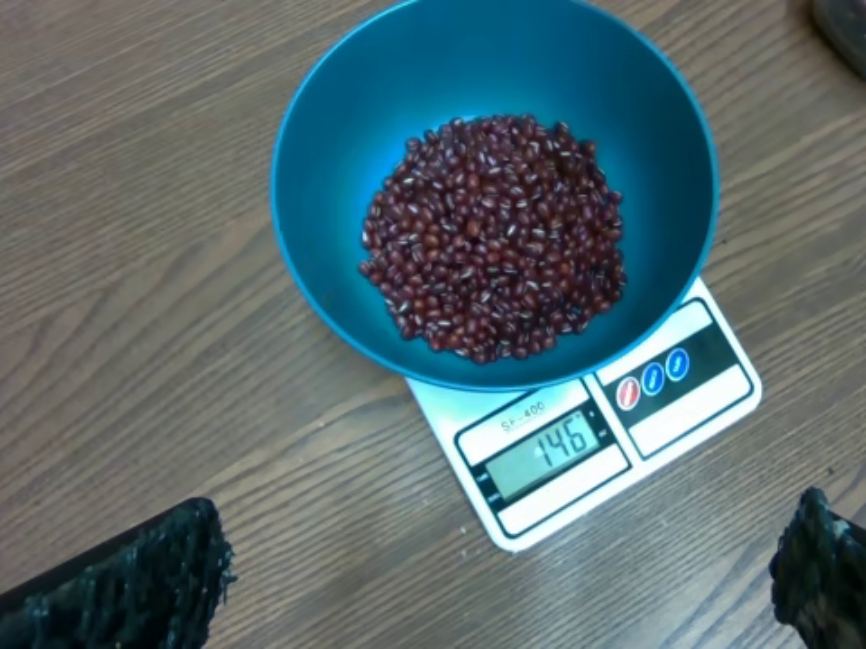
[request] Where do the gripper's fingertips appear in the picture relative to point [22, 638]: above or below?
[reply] Above.
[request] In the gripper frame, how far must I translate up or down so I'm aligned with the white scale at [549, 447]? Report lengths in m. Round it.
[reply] Down by 0.10 m.
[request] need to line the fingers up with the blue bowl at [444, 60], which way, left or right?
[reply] Left.
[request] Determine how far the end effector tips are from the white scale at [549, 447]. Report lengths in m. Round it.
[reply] ~0.19 m.
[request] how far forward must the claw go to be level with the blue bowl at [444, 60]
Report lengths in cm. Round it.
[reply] ~22 cm.
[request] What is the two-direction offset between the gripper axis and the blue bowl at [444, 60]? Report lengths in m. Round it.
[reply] Left by 0.03 m, up by 0.06 m.
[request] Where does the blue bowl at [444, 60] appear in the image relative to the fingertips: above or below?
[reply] Above.
